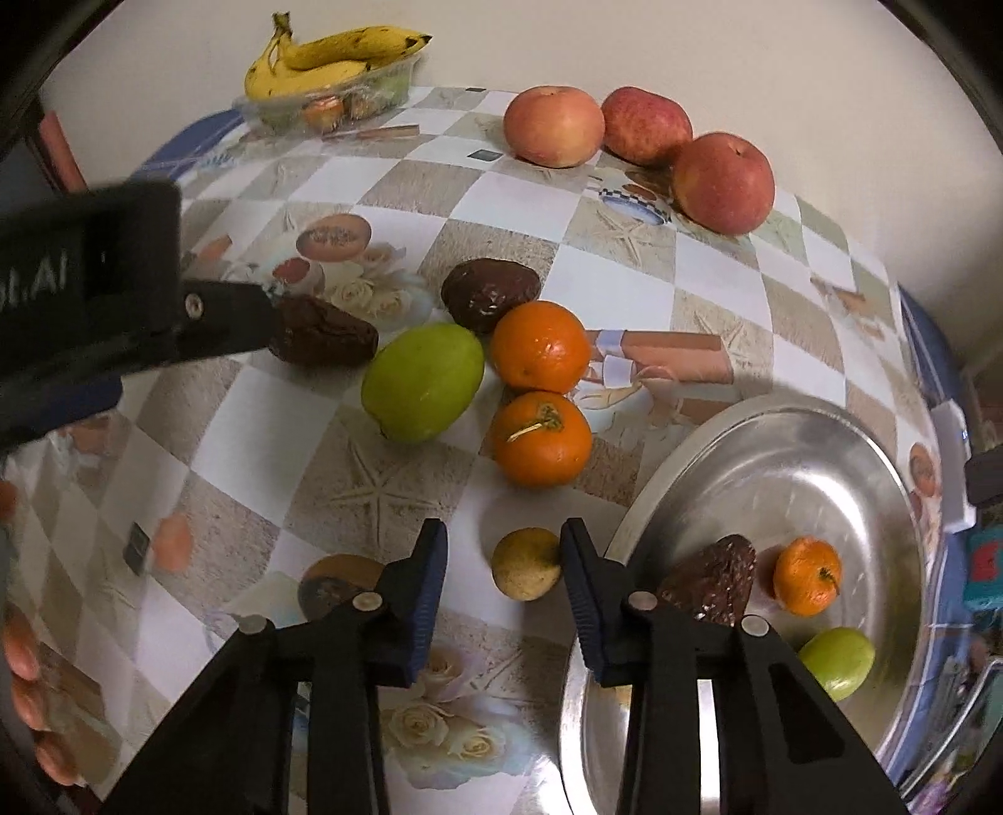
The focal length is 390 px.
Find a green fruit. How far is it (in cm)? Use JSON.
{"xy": [423, 380], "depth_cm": 13.1}
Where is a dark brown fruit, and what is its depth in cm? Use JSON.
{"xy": [482, 289], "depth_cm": 15.4}
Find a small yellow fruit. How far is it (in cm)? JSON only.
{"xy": [527, 555], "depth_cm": 12.5}
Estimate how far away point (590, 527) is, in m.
0.149
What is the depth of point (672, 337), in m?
0.176
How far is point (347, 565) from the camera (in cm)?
13.9
